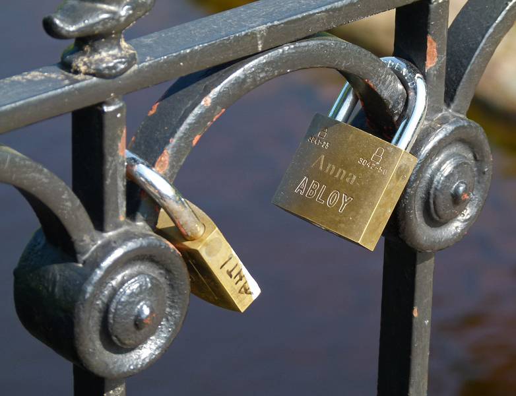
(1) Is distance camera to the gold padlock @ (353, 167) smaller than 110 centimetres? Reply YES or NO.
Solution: YES
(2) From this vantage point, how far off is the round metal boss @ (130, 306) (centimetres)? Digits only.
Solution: 58
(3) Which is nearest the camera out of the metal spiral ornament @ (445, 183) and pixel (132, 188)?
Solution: pixel (132, 188)
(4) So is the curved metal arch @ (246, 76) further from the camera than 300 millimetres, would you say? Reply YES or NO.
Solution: YES
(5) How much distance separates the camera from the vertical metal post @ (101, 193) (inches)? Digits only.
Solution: 22
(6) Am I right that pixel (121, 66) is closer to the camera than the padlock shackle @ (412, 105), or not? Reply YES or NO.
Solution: YES
